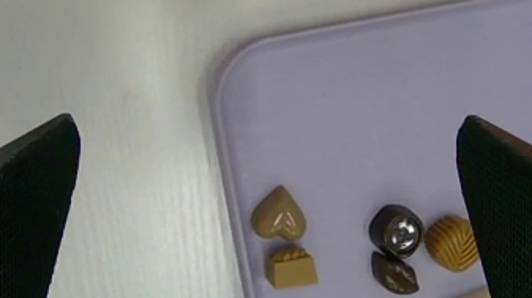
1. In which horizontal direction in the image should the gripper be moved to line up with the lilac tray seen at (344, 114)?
Right
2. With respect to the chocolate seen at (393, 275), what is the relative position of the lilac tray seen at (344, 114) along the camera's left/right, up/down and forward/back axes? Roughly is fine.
Left by 3 cm; up by 9 cm; forward by 0 cm
